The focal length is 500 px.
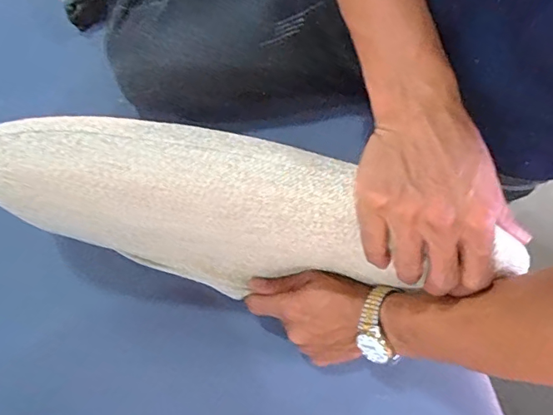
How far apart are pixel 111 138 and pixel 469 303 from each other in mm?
271

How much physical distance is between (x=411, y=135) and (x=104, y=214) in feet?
0.822

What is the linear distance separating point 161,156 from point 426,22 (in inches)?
7.69

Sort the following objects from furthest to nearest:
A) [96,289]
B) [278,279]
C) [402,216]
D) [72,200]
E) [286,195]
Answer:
[96,289], [278,279], [72,200], [286,195], [402,216]

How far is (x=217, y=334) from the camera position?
50.9 cm

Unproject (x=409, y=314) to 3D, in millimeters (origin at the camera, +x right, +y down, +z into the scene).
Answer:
(104, 84, 381)

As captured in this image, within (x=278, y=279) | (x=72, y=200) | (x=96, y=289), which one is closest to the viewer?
(x=72, y=200)

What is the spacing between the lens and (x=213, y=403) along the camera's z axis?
0.491m

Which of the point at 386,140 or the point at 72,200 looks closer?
the point at 386,140

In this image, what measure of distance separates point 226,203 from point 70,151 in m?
0.113

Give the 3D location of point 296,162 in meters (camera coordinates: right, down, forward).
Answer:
(0.014, -0.031, 0.338)

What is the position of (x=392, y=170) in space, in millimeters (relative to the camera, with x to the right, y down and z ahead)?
(74, -23, 313)

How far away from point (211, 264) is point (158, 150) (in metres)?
0.153

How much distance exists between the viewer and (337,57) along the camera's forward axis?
0.531m

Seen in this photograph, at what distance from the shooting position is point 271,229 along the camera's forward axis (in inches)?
14.73

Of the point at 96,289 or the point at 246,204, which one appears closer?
the point at 246,204

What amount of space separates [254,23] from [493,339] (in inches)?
13.92

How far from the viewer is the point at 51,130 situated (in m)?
0.356

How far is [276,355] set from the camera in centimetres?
49.7

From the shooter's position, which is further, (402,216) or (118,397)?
(118,397)

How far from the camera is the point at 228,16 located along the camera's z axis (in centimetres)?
48.0

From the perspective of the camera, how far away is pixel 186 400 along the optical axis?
493mm

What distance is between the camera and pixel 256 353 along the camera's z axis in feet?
1.641
